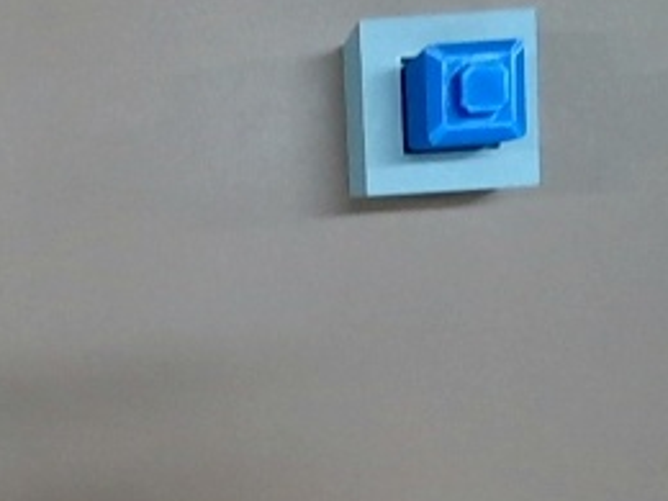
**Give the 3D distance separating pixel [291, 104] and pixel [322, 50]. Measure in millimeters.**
36 mm.

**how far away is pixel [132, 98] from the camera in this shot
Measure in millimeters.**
593 mm.

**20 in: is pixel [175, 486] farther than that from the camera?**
Yes.

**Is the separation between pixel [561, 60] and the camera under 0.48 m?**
No.

